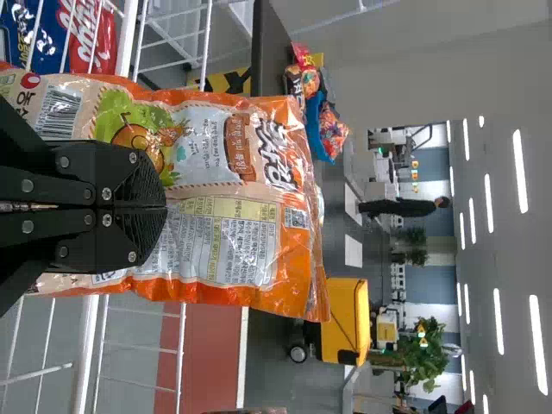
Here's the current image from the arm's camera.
Now find how far the spot at <197, 193> is from the spot at <497, 76>.
A. 1.9 meters B. 3.0 meters
-> A.
What's the camera depth reading for the spot at <215, 80>?
A. 1.2 meters B. 1.8 meters C. 0.5 meters D. 0.8 meters
-> B.
Is the spot at <197, 193> located more distant from the camera compared to the spot at <219, 81>?
A. Yes B. No
-> B.
Estimate the camera's range to the spot at <325, 21>.
A. 2.2 meters B. 1.1 meters C. 1.6 meters
-> C.
which one closer to camera, the spot at <134, 158> or the spot at <423, 34>?
A. the spot at <134, 158> B. the spot at <423, 34>
-> A.
